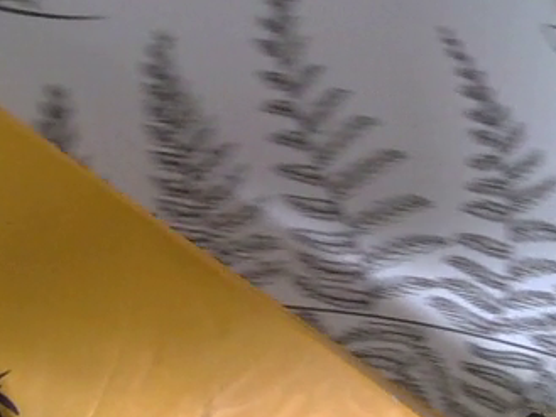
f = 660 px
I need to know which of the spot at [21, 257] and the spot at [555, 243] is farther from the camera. The spot at [555, 243]
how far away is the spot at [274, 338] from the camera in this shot 0.106 m
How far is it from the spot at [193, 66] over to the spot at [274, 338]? 0.045 m
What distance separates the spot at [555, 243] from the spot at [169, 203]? 0.071 m
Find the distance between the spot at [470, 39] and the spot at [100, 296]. 0.073 m
